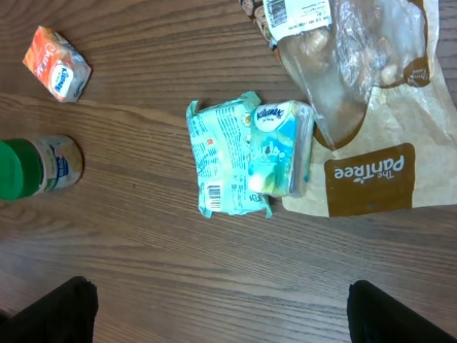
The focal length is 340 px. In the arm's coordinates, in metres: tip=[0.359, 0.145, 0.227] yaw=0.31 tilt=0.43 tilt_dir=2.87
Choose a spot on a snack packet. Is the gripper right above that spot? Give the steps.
Snack packet: at (218, 124)
Going straight down, the gripper lands at: (316, 173)
Error right in the image ≈ -0.090 m
Error up in the image ≈ 0.038 m
Image right, in the arm's axes = (cos(yaw), sin(yaw)) = (cos(0.31), sin(0.31)) = (0.952, 0.305)
Image up, in the arm's axes = (-sin(yaw), cos(yaw)) = (-0.305, 0.952)
Move = error right × image right + error up × image up = -0.090 × (0.952, 0.305) + 0.038 × (-0.305, 0.952) = (-0.097, 0.009) m
Goal = tip + move = (0.359, 0.145) + (-0.097, 0.009) = (0.262, 0.154) m
Distance to move = √((-0.097)² + 0.009²) = 0.097 m
Lined up (within 0.02 m)? 0.097 ≥ 0.02, so no
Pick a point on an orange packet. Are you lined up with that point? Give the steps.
Orange packet: at (54, 61)
Going straight down, the gripper lands at: (316, 173)
Error right in the image ≈ -0.293 m
Error up in the image ≈ 0.103 m
Image right, in the arm's axes = (cos(yaw), sin(yaw)) = (cos(0.31), sin(0.31)) = (0.952, 0.305)
Image up, in the arm's axes = (-sin(yaw), cos(yaw)) = (-0.305, 0.952)
Move = error right × image right + error up × image up = -0.293 × (0.952, 0.305) + 0.103 × (-0.305, 0.952) = (-0.310, 0.009) m
Goal = tip + move = (0.359, 0.145) + (-0.310, 0.009) = (0.049, 0.154) m
Distance to move = √((-0.310)² + 0.009²) = 0.310 m
Lined up (within 0.02 m)? 0.310 ≥ 0.02, so no
